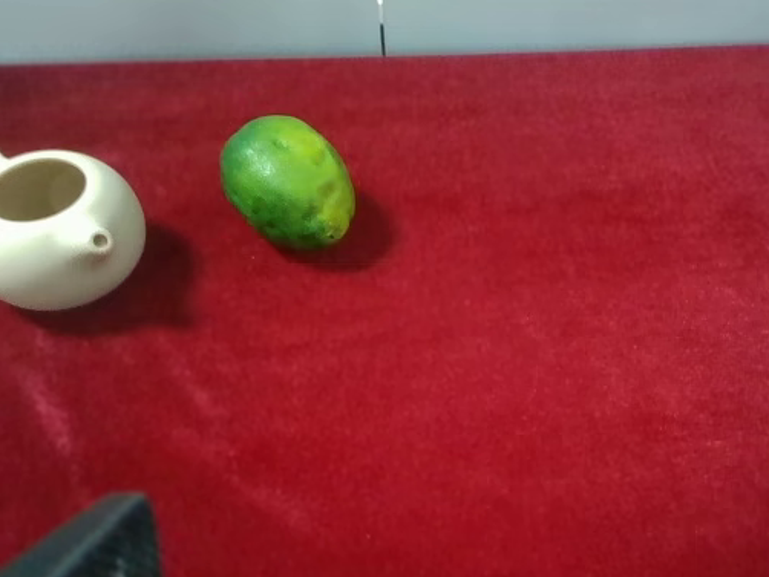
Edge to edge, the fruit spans 3.1 inches.
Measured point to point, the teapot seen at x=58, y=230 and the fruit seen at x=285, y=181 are 4.4 inches apart.
